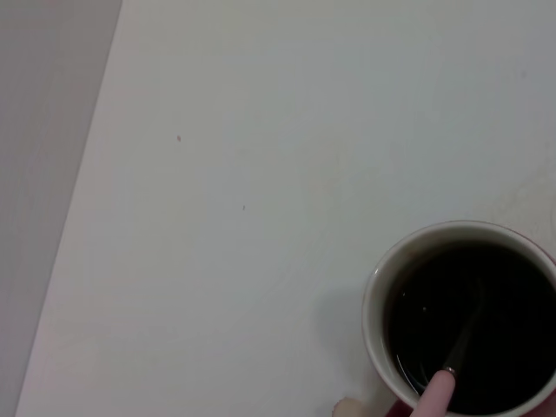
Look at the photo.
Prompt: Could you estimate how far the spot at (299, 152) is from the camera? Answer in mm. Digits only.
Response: 378

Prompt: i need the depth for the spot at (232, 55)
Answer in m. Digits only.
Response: 0.441

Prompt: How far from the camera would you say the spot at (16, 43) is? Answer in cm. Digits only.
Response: 42.1

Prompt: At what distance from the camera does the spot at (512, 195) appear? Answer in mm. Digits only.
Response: 300

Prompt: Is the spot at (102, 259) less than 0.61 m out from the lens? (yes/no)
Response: yes

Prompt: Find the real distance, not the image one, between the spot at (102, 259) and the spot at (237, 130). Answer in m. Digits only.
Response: 0.154

